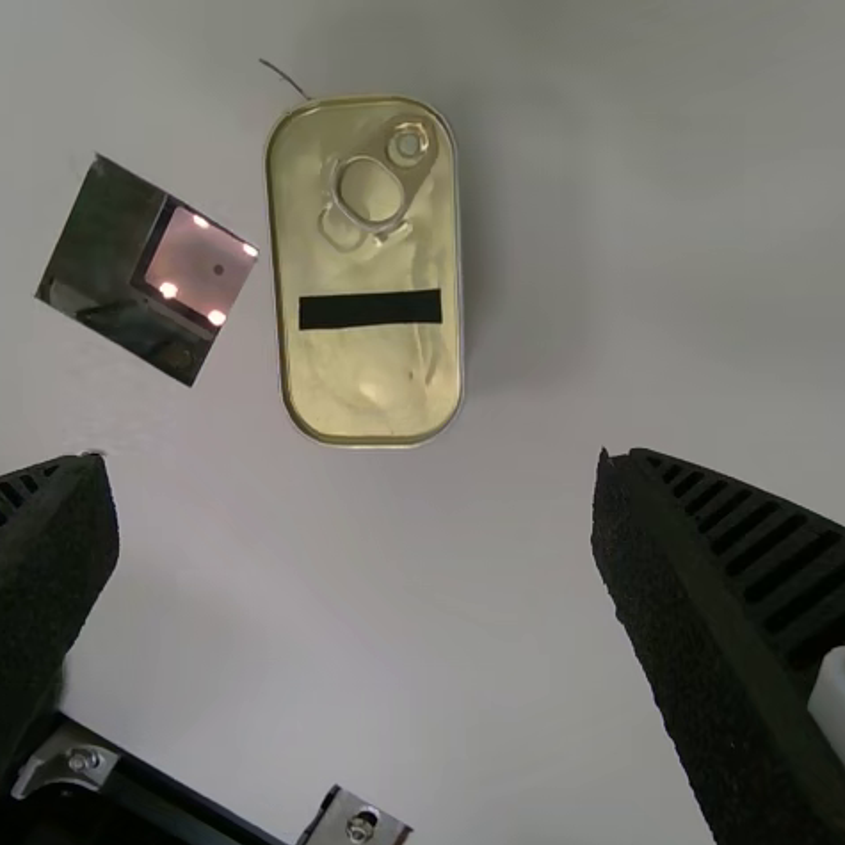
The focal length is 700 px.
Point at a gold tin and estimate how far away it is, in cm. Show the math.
Position in the image: (365, 383)
Edges: (356, 96), (381, 446)
Size in pixels = √((381 - 356)² + (446 - 96)²) = 351 px
Actual size ≈ 9.9 cm
Depth = focal length · actual size / size in pixels = 700 · 9.9 / 351 = 19.7 cm
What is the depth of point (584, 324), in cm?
24.5
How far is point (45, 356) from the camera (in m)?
0.273
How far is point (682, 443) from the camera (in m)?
0.249
